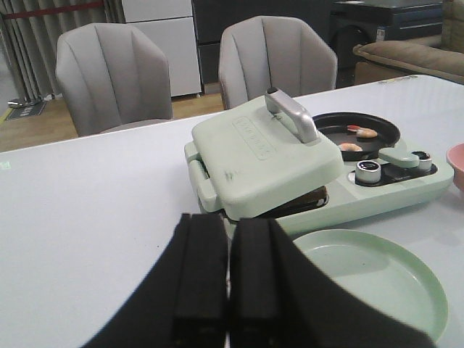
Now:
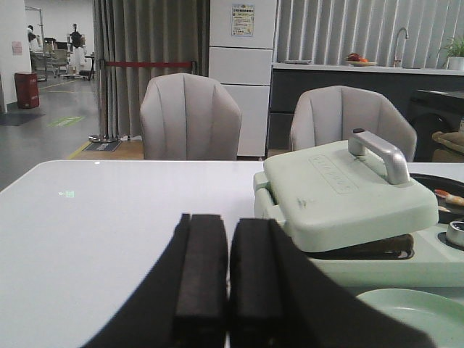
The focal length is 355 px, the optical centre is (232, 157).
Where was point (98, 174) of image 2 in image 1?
[26, 166]
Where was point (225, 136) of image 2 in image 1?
[155, 86]
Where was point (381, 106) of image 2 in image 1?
[302, 33]
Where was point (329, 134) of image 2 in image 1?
[257, 70]
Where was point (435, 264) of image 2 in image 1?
[346, 205]
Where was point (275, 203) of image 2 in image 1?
[206, 176]
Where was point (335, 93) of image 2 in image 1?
[256, 26]
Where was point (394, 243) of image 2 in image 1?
[311, 195]
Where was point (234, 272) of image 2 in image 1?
on the gripper
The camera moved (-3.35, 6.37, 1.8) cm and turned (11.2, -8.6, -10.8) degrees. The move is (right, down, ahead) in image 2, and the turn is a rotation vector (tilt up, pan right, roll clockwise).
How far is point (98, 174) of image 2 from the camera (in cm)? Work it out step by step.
In image 1: (26, 166)
Lens distortion: small
With the camera's turn undone = (26, 166) rotated by (-11.2, 8.6, 10.8) degrees = (85, 201)
Shift in y = 201 - 174 = 27 px
Pixels from centre = 201 - 157 = 44 px
Depth = (focal length × move down - pixels from centre × move ahead) / shift = (355 × 6.37 - 44 × 1.8) / 27 = (2261.35 - 79.2) / 27 = 2182.15 / 27 = 80.8 cm
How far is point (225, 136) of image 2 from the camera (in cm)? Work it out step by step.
In image 1: (155, 86)
Lens distortion: small
With the camera's turn undone = (155, 86) rotated by (-11.2, 8.6, 10.8) degrees = (218, 149)
Shift in y = 149 - 136 = 13 px
Pixels from centre = 149 - 157 = -8 px
Depth = (focal length × move down - pixels from centre × move ahead) / shift = (355 × 6.37 - (-8) × 1.8) / 13 = (2261.35 - (-14.4)) / 13 = 2275.75 / 13 = 175.1 cm
